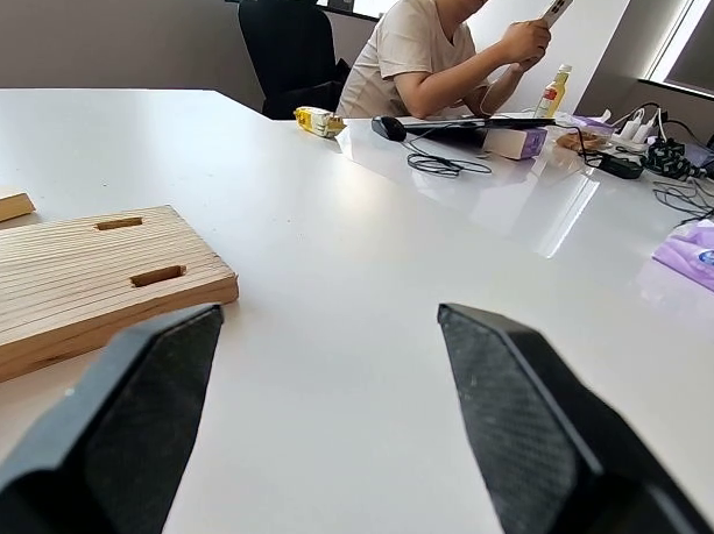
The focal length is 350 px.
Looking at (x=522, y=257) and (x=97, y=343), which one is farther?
(x=522, y=257)

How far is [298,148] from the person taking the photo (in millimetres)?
638

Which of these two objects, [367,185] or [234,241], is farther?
[367,185]

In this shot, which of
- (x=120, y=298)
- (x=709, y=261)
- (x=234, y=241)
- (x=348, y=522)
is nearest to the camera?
(x=348, y=522)

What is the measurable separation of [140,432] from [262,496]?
0.139 metres

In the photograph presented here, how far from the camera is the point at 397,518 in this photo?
174 mm

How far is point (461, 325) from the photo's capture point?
0.293 feet

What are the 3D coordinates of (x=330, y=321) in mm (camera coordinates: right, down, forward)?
(-22, 45, 284)

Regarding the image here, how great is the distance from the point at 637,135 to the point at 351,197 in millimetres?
1110

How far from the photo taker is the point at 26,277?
215 mm

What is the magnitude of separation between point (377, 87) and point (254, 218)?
0.893 m

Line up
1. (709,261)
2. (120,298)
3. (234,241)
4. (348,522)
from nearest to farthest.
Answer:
(348,522)
(120,298)
(234,241)
(709,261)

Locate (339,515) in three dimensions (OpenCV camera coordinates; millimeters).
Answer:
(-9, 125, 170)

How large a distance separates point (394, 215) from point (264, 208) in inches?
6.60

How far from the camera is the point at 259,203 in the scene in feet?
1.430

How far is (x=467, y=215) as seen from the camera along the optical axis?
52.2cm

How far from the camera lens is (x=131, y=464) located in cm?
5.8

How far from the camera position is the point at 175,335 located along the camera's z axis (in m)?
0.074

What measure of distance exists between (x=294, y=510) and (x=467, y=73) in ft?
3.459

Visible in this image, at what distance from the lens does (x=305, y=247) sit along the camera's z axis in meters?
0.373

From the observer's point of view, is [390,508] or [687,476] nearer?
[390,508]

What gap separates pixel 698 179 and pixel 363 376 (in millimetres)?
1269

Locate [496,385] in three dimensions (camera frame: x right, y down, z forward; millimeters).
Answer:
(28, 24, 71)
